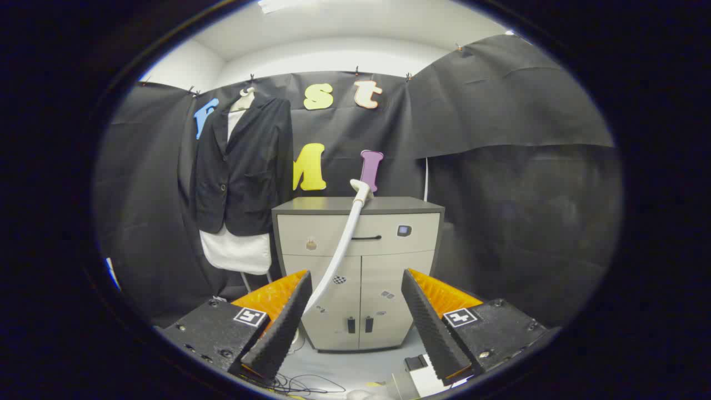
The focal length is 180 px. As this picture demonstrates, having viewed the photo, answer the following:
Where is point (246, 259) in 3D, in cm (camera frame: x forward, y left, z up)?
(56.4, 44.6, -25.6)

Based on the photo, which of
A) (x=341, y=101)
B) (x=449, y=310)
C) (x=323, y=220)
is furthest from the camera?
(x=341, y=101)

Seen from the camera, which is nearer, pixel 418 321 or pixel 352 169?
pixel 418 321

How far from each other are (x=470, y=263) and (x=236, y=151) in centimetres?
116.1

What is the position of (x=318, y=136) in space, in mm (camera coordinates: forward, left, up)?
(1044, 270, 484)

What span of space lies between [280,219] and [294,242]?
0.300 feet

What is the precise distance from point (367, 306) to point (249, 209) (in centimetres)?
62.4

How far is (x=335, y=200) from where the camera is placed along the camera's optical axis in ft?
2.37

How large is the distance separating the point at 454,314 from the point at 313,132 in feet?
3.89

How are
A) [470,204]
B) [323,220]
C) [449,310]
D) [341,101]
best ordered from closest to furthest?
1. [449,310]
2. [323,220]
3. [470,204]
4. [341,101]

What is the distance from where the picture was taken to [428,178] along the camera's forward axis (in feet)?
3.42

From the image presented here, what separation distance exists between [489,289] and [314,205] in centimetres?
85.6

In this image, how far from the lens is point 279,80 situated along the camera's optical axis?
37.00 inches

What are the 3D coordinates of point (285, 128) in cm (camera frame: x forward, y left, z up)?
(59.2, 28.9, 33.2)

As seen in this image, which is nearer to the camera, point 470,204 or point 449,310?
point 449,310

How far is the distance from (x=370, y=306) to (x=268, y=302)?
65.8cm

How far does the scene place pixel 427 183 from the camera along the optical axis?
105.9 centimetres

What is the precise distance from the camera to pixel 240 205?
21.80 inches

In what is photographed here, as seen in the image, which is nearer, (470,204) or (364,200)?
(364,200)

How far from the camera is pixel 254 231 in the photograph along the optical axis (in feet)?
1.86

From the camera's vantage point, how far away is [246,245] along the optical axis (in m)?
0.56

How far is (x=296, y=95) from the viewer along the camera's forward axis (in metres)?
0.99

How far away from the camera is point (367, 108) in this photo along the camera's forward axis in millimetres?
1046
